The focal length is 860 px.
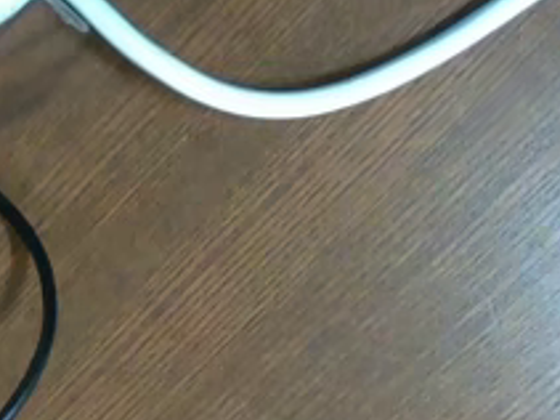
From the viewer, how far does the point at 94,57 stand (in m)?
0.267

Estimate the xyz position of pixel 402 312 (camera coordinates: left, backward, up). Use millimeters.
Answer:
(-38, -283, -33)

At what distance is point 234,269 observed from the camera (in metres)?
0.277

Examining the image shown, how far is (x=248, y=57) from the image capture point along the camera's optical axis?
270 millimetres

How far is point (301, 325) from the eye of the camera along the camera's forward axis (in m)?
0.280

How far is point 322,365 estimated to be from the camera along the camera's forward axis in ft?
0.926

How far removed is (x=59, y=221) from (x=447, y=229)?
0.123 metres

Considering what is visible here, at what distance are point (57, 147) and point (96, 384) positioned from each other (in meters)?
0.078

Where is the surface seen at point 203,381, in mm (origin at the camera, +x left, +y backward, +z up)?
(26, -279, -56)

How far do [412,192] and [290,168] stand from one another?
0.039 meters

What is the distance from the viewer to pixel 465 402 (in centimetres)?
28.7

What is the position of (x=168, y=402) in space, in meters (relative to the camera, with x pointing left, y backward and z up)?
(0.037, -0.279, -0.063)

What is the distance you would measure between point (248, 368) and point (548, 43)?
137 mm

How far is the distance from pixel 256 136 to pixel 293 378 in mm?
79

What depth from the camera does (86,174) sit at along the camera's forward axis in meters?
0.270

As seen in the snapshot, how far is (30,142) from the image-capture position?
0.878ft

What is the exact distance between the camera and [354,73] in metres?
0.274

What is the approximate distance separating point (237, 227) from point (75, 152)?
0.185 feet
